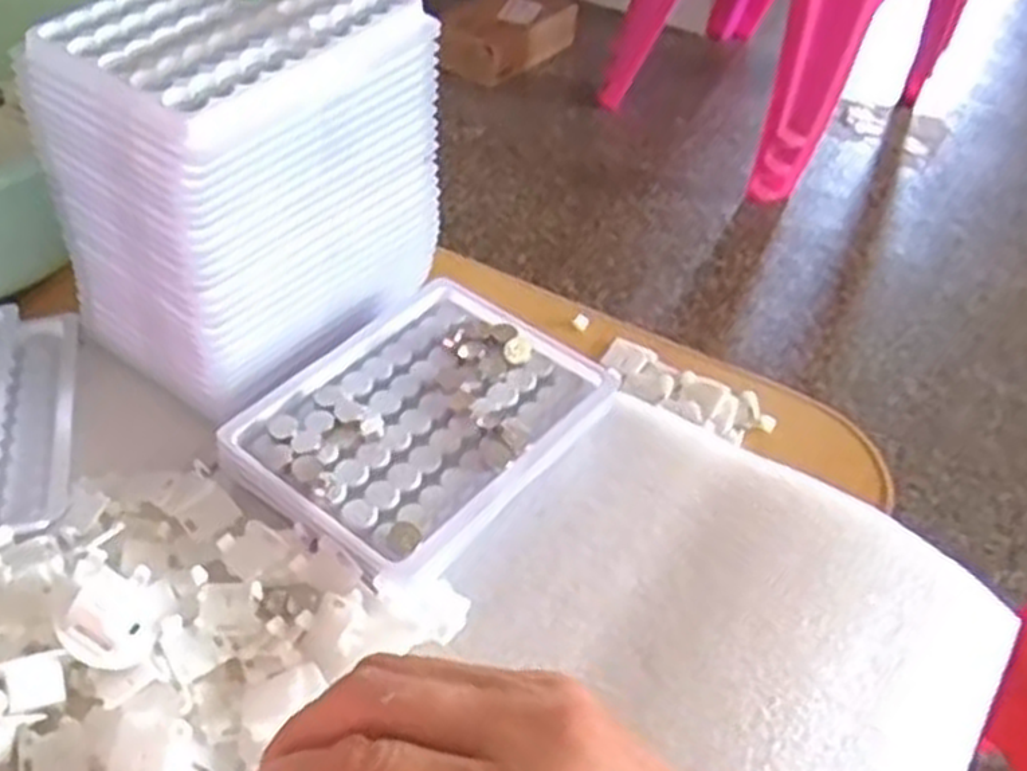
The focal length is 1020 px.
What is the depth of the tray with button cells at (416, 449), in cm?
39.8
